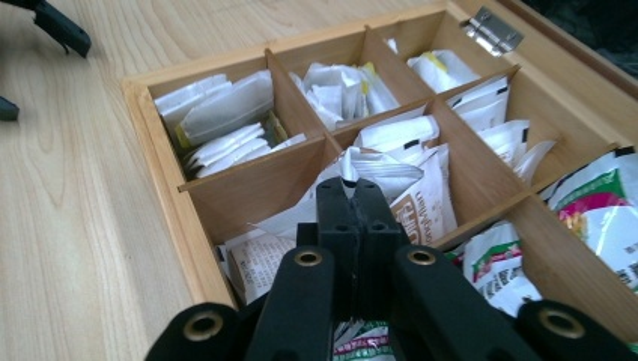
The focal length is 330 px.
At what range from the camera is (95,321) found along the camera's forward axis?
0.568ft

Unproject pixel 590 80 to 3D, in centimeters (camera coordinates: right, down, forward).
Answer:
(15.6, -5.7, 18.6)

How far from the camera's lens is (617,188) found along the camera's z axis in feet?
0.555

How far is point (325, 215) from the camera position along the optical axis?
0.087 m

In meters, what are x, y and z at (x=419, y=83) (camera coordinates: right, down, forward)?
(0.058, -0.056, 0.188)

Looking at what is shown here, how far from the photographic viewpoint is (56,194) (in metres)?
0.211

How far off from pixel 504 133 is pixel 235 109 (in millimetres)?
168

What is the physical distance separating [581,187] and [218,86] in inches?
7.67

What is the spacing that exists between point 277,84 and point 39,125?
189 mm

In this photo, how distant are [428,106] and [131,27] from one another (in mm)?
290

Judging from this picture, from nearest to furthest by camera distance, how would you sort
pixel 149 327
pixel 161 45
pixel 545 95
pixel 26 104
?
pixel 149 327, pixel 545 95, pixel 26 104, pixel 161 45

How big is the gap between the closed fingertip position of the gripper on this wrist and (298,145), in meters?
0.051

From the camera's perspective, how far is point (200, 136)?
0.612ft

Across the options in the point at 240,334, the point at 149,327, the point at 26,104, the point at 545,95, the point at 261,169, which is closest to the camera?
the point at 240,334

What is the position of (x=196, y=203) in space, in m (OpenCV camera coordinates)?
(-0.055, 0.011, 0.147)

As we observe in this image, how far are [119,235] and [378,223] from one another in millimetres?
182

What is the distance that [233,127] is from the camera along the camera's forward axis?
7.70 inches

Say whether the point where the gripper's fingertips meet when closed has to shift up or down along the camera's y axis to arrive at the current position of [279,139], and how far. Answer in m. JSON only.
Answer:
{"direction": "up", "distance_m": 0.031}

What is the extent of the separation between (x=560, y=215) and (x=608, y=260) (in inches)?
1.25

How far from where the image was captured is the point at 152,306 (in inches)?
7.08

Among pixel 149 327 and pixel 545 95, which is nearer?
pixel 149 327

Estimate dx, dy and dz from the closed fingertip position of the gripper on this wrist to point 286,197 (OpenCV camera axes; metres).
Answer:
(-0.026, 0.003, 0.070)

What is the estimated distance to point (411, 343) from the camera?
68mm

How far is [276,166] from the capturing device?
0.511ft

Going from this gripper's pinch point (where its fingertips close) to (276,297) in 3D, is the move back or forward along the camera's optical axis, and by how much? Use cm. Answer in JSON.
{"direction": "back", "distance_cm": 5.3}

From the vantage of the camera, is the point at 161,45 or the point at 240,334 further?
the point at 161,45

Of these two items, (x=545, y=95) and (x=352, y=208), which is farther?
(x=545, y=95)
